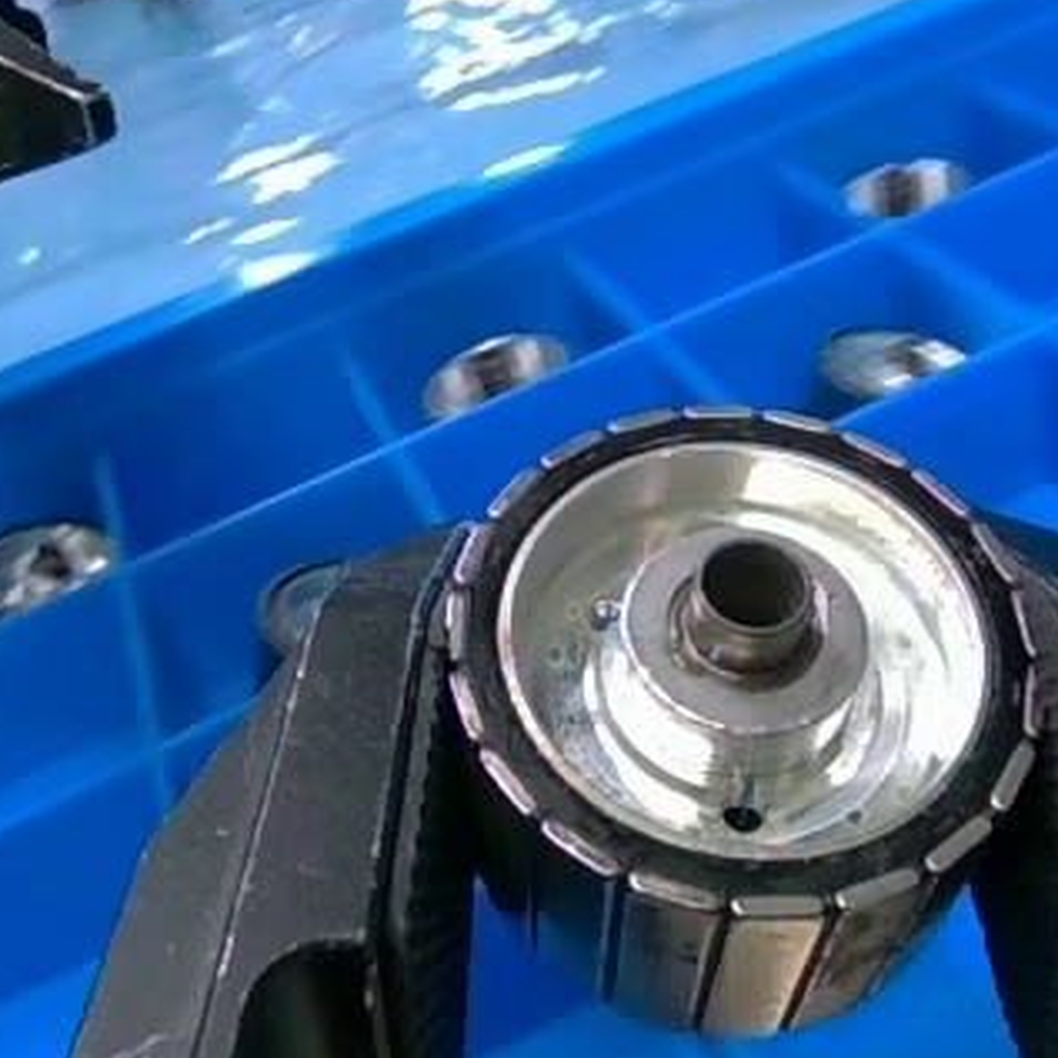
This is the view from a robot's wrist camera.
**Question:** Where would the metal roller be in the camera's coordinate system (x right, y up, z backward)? Give x, y, z in inches.
**Answer:** (0.4, -0.6, -2.8)

